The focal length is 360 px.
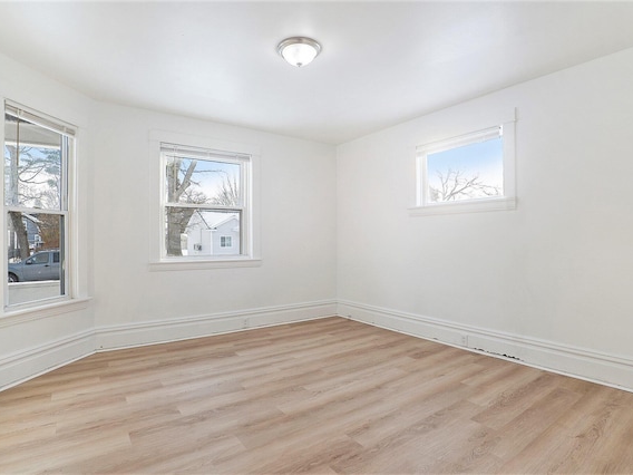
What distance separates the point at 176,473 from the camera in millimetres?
1721

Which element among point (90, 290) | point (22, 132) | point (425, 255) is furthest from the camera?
point (425, 255)

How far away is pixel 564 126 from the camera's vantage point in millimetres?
3073

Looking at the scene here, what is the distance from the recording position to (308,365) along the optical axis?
3.27 meters

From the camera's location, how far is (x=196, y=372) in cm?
304

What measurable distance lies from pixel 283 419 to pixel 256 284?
2544 mm

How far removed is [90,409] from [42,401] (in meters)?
0.42

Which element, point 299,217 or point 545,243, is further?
point 299,217

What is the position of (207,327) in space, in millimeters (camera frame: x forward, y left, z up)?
(4253, 1303, -1073)

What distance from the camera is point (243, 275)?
4566 millimetres

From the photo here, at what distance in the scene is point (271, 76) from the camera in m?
3.11

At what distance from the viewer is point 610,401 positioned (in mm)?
2529

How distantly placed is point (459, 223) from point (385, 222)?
1060mm

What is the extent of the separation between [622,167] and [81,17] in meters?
3.97

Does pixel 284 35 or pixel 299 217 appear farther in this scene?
pixel 299 217

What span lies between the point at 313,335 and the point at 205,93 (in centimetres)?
291

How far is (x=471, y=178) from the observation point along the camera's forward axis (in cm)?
385

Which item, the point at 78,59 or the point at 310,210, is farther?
the point at 310,210

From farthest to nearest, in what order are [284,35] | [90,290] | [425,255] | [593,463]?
[425,255]
[90,290]
[284,35]
[593,463]

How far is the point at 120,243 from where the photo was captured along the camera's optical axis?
3735 millimetres

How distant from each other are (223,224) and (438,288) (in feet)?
8.87

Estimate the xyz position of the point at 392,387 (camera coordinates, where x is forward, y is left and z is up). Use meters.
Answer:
(2.77, -0.58, -1.15)

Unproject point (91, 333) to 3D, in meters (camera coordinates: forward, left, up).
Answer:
(3.54, 2.26, -0.97)
